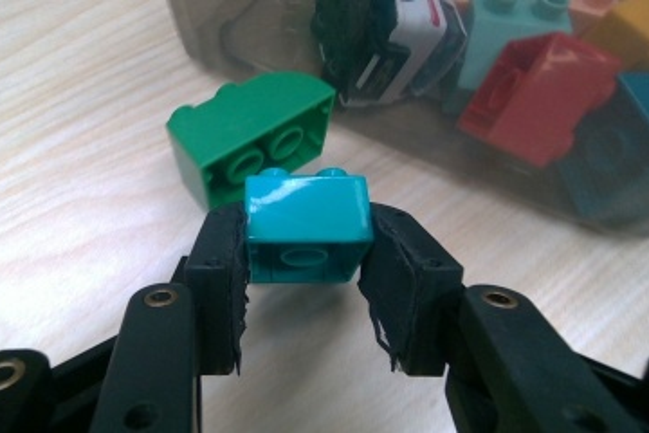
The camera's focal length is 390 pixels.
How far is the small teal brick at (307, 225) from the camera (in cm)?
8.6
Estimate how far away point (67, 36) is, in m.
0.17
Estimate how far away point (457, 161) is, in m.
0.14
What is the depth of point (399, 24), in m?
0.11
